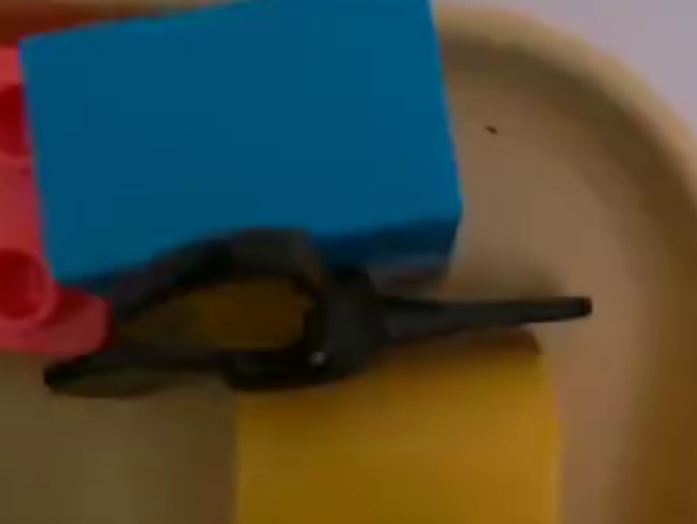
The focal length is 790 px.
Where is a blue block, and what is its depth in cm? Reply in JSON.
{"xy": [285, 111], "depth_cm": 6.3}
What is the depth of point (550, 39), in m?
0.082
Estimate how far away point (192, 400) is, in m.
0.096
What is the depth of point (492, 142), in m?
0.090
